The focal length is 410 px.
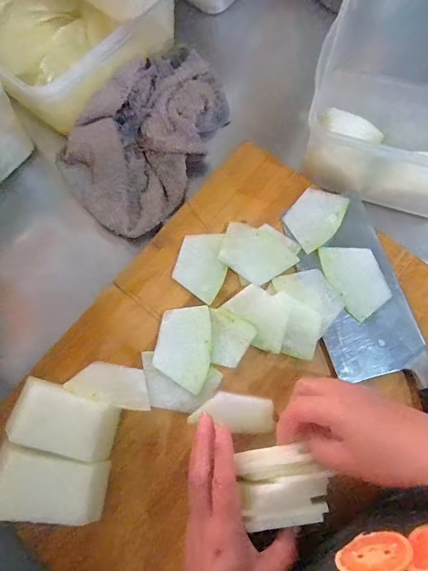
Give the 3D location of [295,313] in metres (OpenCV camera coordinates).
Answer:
(0.078, 0.027, 0.391)

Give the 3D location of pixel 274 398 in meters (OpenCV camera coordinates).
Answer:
(0.057, 0.108, 0.392)

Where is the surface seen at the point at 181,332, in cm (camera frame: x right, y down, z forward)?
(-3.2, 4.5, 39.4)

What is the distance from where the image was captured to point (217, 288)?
0.407 m

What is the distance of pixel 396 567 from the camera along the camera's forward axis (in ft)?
0.794

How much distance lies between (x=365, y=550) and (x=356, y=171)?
338 millimetres

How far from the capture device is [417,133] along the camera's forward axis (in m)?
0.484

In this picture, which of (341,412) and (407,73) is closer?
(341,412)

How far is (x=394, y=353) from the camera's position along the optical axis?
1.261 ft

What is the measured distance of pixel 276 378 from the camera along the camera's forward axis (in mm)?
393

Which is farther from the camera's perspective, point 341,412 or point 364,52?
point 364,52

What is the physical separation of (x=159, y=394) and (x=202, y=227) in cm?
17.3

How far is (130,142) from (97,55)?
0.094 meters

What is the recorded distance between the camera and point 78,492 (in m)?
0.321

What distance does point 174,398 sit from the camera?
0.385 m

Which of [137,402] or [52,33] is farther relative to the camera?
[52,33]

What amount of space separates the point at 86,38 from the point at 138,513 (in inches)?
18.81

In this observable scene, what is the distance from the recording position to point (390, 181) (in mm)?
426

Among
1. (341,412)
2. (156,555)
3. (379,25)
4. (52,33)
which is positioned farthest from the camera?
(379,25)

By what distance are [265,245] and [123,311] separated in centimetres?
15.7

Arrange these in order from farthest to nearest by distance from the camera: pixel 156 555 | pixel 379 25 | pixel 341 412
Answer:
pixel 379 25 > pixel 156 555 > pixel 341 412

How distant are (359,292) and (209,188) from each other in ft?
0.619

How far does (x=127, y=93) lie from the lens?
0.447 metres
